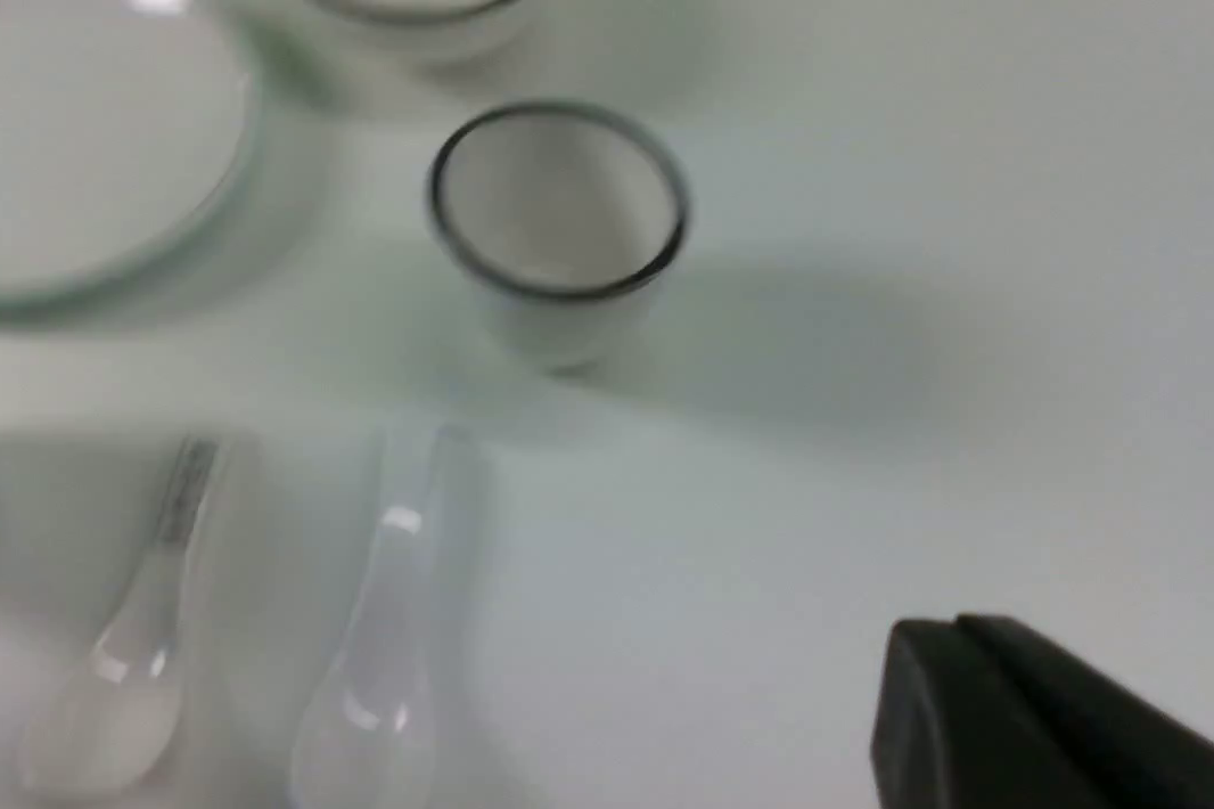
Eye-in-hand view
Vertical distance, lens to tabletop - 0.325 metres.
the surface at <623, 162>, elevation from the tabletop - 0.071 metres.
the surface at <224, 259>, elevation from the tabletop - 0.000 metres.
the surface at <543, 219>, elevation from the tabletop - 0.042 metres.
